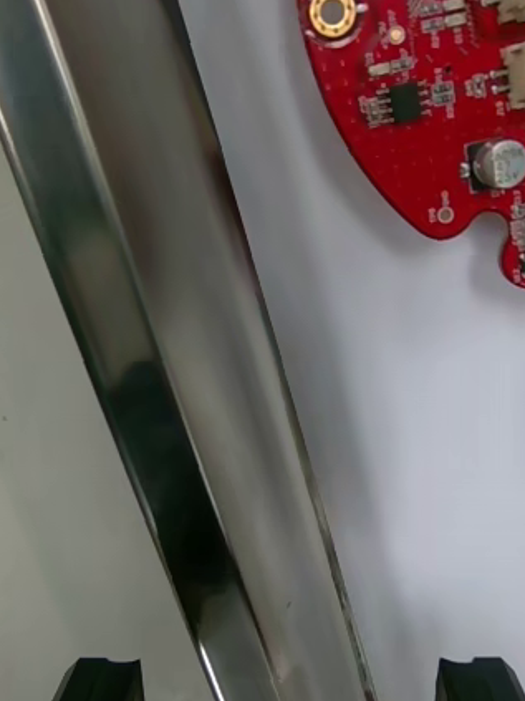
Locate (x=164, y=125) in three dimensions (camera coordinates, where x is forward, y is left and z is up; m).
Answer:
(0.092, 0.014, 0.031)

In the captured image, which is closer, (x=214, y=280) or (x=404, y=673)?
(x=214, y=280)

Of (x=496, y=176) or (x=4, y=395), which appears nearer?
(x=496, y=176)

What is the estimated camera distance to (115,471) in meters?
0.13

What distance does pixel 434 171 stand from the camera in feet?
0.30

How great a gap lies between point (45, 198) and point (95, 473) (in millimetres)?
68

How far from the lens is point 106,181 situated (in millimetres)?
83

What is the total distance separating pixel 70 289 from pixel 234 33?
0.154ft

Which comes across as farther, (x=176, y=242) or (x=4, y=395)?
(x=4, y=395)

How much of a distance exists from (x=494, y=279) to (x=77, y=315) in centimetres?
6.7

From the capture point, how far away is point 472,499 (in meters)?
0.12

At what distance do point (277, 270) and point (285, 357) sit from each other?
0.61 inches

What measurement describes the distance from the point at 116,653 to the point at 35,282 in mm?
87

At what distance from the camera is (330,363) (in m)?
0.12

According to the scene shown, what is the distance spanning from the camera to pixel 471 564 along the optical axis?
0.13 m

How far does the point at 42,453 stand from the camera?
13.5cm

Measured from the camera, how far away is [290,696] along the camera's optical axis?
0.358 ft

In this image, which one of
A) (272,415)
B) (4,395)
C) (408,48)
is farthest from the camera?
(4,395)

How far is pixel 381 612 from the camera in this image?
13.2 centimetres

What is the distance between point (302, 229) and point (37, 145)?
0.04m

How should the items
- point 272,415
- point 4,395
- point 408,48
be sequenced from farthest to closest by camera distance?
point 4,395, point 272,415, point 408,48

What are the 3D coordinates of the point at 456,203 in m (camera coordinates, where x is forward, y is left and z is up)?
(0.092, -0.028, 0.021)

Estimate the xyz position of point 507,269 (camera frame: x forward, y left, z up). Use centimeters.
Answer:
(9.5, -3.6, 1.2)
